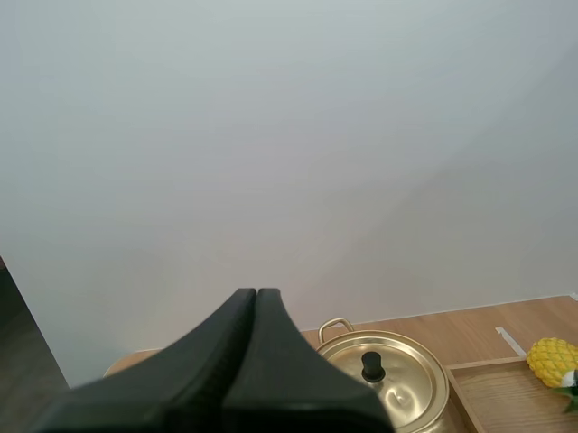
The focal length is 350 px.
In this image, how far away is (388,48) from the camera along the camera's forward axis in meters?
0.478

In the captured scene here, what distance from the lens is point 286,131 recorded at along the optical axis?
0.513 m

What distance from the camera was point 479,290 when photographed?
2.021ft

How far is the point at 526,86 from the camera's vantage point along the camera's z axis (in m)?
0.501

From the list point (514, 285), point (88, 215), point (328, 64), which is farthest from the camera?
point (514, 285)

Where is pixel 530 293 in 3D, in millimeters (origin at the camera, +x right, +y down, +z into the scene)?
(420, 140, 621)

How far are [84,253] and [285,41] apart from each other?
0.459 metres

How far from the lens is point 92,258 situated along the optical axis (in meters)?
0.576

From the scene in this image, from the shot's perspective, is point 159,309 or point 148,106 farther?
point 159,309

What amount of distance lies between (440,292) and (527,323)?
14.0 cm

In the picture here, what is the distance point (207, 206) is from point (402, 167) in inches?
12.10

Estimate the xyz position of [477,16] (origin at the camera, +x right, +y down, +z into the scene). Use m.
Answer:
(0.246, -0.269, 0.469)

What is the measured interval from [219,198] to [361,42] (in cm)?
30.4

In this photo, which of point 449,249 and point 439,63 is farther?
point 449,249

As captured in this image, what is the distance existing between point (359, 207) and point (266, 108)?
0.208 metres

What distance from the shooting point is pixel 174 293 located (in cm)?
60.5

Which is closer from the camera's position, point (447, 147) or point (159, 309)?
point (447, 147)

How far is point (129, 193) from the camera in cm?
53.8

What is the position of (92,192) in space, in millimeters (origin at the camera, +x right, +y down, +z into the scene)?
(-312, -35, 535)

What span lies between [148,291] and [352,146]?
419 millimetres

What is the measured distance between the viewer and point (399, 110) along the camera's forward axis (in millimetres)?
507

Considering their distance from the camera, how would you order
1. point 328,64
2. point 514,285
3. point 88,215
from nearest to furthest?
point 328,64 → point 88,215 → point 514,285

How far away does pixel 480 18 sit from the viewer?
0.470 metres
